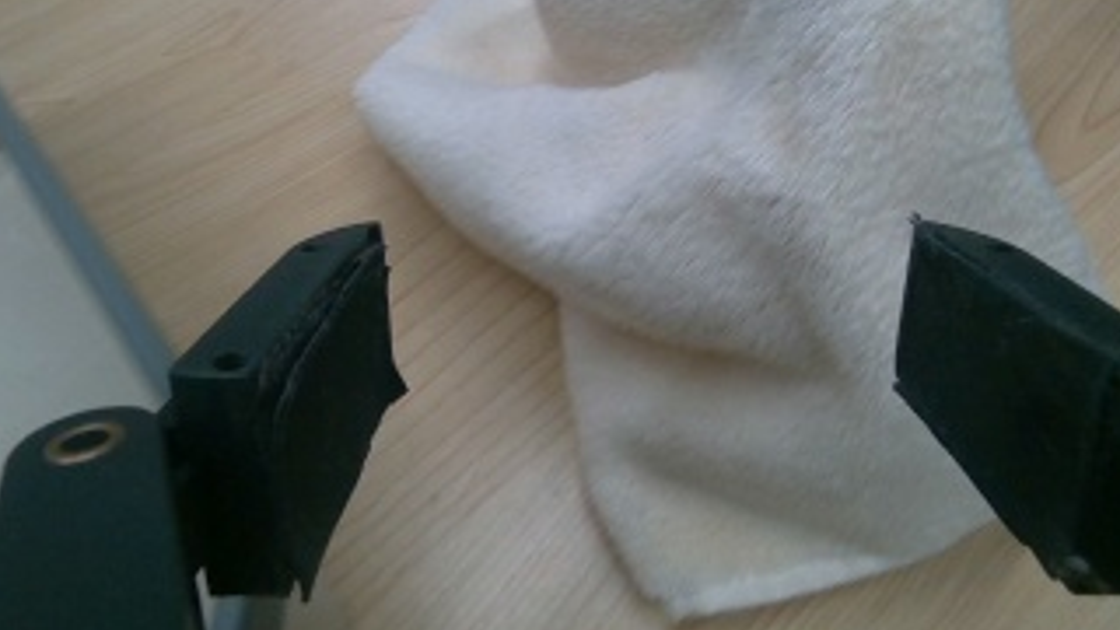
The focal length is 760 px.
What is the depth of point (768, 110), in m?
0.168
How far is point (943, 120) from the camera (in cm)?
15.4
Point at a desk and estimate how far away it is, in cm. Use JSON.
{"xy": [211, 36], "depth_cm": 30.9}
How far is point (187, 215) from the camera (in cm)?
25.5
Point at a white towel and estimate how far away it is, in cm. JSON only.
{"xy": [771, 159], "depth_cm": 16.2}
